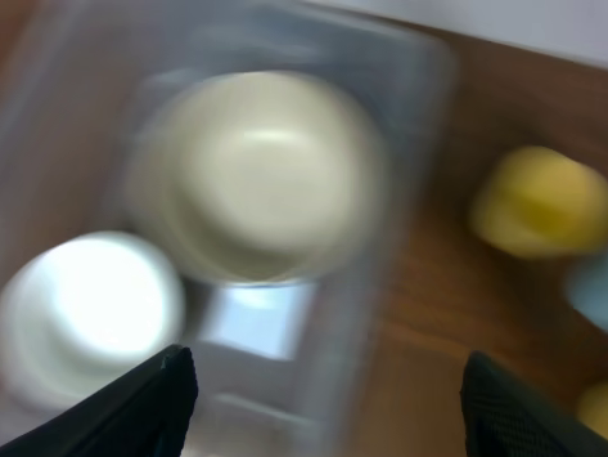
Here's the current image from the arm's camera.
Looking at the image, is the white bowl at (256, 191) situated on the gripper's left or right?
Left.
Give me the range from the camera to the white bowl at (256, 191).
~385 millimetres.
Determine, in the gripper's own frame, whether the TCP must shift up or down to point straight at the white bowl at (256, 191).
Down.
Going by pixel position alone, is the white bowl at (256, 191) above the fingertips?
Yes.
